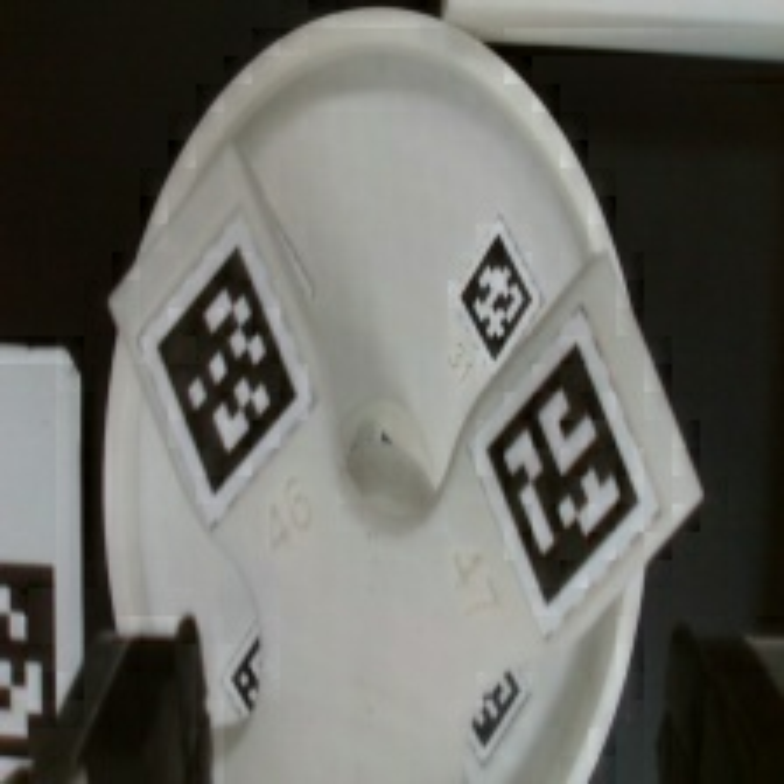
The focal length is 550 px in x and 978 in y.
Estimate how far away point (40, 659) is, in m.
0.225
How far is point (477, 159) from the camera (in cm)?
21.2
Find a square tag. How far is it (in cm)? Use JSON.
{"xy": [229, 379], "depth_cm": 10.7}
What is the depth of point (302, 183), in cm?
21.2
